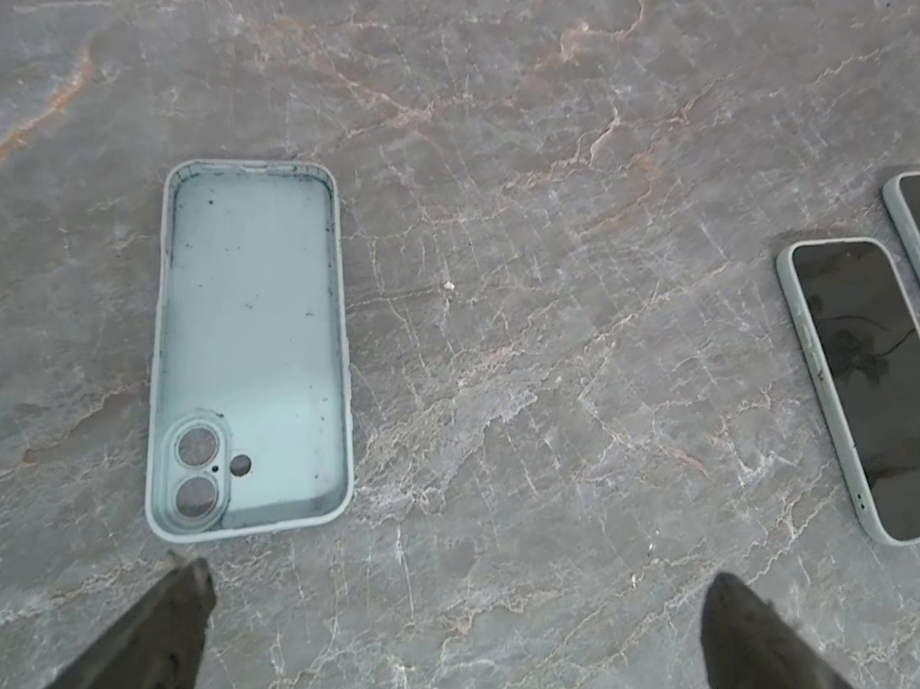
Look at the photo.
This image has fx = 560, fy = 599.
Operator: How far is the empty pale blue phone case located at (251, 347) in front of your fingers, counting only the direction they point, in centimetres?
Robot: 14.0 centimetres or so.
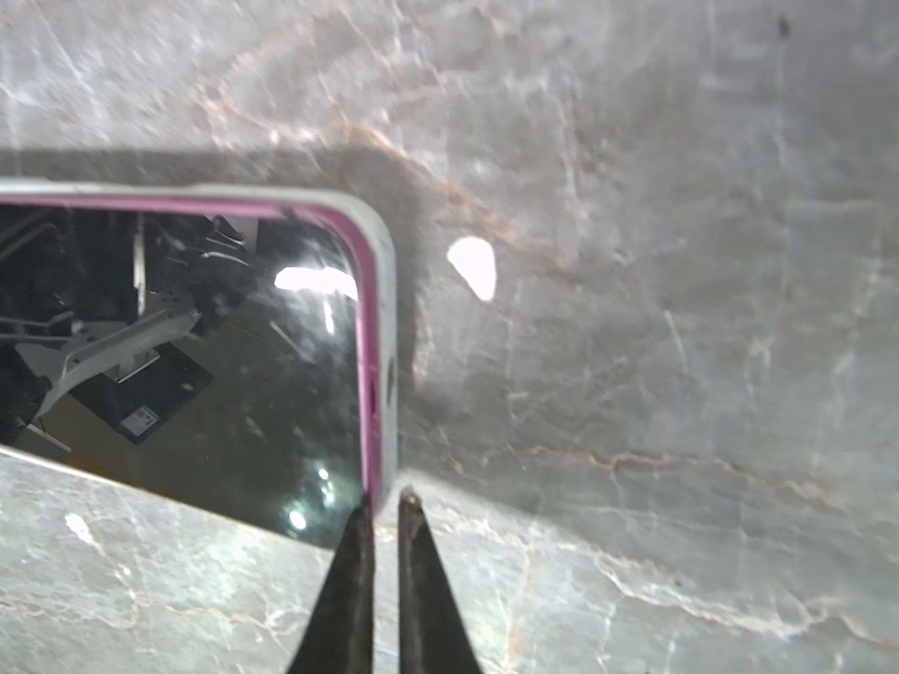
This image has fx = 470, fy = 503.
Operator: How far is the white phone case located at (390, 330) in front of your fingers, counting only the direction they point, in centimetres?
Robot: 2.3 centimetres or so.
